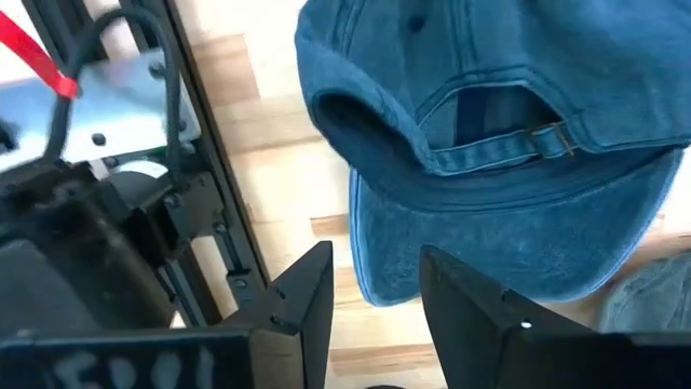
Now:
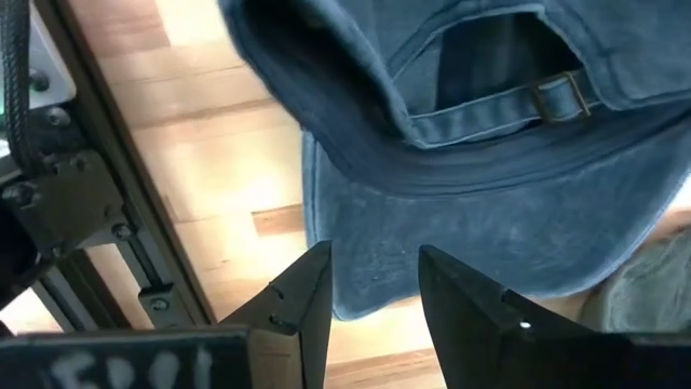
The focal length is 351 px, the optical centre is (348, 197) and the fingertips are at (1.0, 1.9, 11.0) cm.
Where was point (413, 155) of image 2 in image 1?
[433, 181]
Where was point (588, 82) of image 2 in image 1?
[568, 131]
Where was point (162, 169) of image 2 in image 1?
[247, 184]
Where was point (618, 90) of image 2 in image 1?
[589, 138]
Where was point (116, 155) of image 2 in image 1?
[219, 174]
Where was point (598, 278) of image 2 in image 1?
[594, 287]
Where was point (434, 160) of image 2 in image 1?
[451, 184]
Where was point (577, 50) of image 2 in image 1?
[556, 108]
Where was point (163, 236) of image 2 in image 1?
[245, 233]
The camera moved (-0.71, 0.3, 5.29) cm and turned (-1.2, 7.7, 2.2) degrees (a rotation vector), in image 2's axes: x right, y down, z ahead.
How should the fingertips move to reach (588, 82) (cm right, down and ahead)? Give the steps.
Same point in image 1: (568, 131)
Lens distortion: small
With the camera's turn undone = (568, 131) rotated by (1.2, -7.7, -2.2) degrees = (505, 121)
Parallax in x = 505 - 588 = -83 px
Pixels from centre = 505 - 348 = 157 px
Depth = (focal length × move right - pixels from centre × move ahead) / parallax = (351 × (-0.71) - 157 × 5.29) / (-83) = (-249.21 - 830.53) / (-83) = -1079.74 / (-83) = 13.0 cm
Right of the camera = (x - centre x) × depth / focal length = (588 - 348) × 13.0 / 351 = 8.9 cm
Down from the camera = (y - centre y) × depth / focal length = (82 - 197) × 13.0 / 351 = -4.3 cm
From the fingertips = (right, down, depth) - fingertips = (8.9, -4.3, 13.0) - (1.0, 1.9, 11.0) = (7.9, -6.2, 2.0) cm
Is that point where the fingertips would close? no
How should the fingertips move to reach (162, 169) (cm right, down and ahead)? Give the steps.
Same point in image 1: (247, 184)
Lens distortion: small
With the camera's turn undone = (247, 184) rotated by (1.2, -7.7, -2.2) degrees = (193, 181)
Parallax in x = 193 - 162 = 31 px
Pixels from centre = 193 - 348 = -155 px
Depth = (focal length × move right - pixels from centre × move ahead) / parallax = (351 × (-0.71) - (-155) × 5.29) / 31 = (-249.21 - (-819.95)) / 31 = 570.74 / 31 = 18.4 cm
Right of the camera = (x - centre x) × depth / focal length = (162 - 348) × 18.4 / 351 = -9.8 cm
Down from the camera = (y - centre y) × depth / focal length = (169 - 197) × 18.4 / 351 = -1.5 cm
From the fingertips = (right, down, depth) - fingertips = (-9.8, -1.5, 18.4) - (1.0, 1.9, 11.0) = (-10.8, -3.4, 7.4) cm
Is that point where the fingertips would close? no
